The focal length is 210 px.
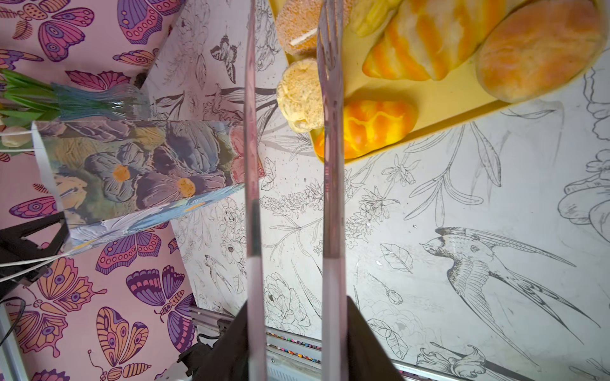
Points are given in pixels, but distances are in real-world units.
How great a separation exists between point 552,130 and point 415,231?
0.496 feet

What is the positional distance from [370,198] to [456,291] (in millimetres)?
144

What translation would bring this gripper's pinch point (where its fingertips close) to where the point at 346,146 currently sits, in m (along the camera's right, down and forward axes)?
(0.058, -0.098, 0.171)

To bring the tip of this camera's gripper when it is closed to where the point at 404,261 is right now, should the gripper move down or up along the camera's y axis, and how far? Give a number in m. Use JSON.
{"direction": "down", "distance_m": 0.044}

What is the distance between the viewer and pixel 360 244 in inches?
12.79

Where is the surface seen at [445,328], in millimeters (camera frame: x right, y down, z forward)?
(189, 170, 275)

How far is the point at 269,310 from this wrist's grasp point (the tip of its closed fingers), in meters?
0.47

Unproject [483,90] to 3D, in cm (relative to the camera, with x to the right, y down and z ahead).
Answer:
(17.8, -8.7, 20.7)

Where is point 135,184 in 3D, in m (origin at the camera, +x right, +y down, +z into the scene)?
(-0.199, -0.002, 0.259)

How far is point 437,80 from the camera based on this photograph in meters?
0.23

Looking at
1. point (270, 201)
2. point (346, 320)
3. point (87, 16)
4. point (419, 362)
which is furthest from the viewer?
point (87, 16)

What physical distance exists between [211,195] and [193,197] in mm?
43

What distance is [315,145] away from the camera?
0.30 metres

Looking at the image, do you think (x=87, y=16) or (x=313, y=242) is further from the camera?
(x=87, y=16)

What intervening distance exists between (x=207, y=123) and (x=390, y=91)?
0.28m

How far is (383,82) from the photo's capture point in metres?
0.26

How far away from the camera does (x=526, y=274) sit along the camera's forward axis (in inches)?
8.57

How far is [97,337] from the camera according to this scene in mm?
623

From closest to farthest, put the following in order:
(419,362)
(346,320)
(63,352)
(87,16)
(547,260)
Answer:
1. (346,320)
2. (547,260)
3. (419,362)
4. (87,16)
5. (63,352)

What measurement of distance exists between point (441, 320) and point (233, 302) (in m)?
0.51

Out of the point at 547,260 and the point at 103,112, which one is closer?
the point at 547,260

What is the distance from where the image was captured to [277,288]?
46.9 cm

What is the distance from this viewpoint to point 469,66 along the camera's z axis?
210mm

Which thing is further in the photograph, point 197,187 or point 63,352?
point 63,352

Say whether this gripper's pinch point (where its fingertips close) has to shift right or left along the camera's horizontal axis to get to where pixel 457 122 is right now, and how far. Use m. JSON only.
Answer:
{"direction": "right", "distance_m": 0.158}

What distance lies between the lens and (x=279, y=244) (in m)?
0.44

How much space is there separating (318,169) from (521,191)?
0.23m
